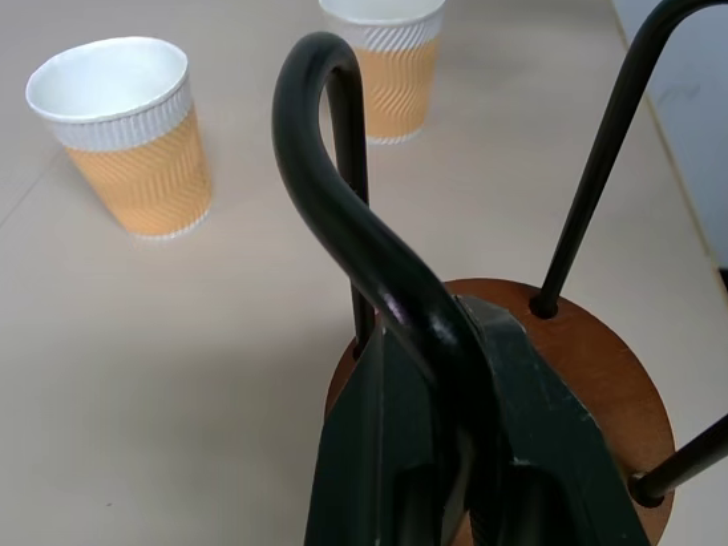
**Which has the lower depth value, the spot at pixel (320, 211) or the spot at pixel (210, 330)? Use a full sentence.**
Between the spot at pixel (320, 211) and the spot at pixel (210, 330), the one closer to the camera is the spot at pixel (320, 211).

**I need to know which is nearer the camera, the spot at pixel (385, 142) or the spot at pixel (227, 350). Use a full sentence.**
Between the spot at pixel (385, 142) and the spot at pixel (227, 350), the lens is nearest to the spot at pixel (227, 350).

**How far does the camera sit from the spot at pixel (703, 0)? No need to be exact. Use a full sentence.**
The distance between the camera and the spot at pixel (703, 0) comes out to 84 mm.

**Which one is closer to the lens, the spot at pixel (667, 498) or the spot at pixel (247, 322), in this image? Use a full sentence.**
Looking at the spot at pixel (667, 498) and the spot at pixel (247, 322), what sits nearer the lens is the spot at pixel (667, 498).

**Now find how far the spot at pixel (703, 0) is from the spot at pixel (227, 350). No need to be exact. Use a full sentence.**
The estimated distance from the spot at pixel (703, 0) to the spot at pixel (227, 350) is 219 mm.

